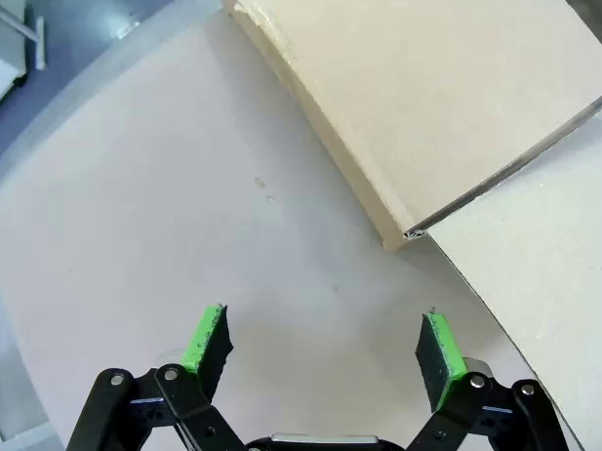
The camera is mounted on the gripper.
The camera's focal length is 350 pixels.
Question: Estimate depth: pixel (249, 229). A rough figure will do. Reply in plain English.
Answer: I'd estimate 0.25 m.

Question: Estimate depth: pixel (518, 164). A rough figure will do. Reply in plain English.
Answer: I'd estimate 0.12 m.

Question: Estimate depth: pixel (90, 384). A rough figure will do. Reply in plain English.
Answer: I'd estimate 0.26 m.

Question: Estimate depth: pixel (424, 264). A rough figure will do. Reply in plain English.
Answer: I'd estimate 0.23 m.

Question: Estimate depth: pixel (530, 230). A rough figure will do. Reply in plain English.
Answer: I'd estimate 0.11 m.

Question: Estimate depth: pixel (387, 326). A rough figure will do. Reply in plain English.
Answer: I'd estimate 0.23 m.

